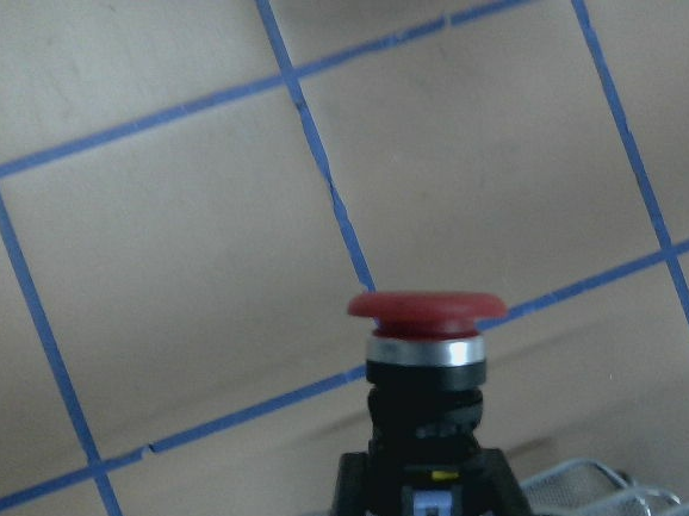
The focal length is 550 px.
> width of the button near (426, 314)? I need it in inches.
0.5
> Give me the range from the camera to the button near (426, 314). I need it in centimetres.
13.4
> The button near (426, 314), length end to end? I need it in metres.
0.039
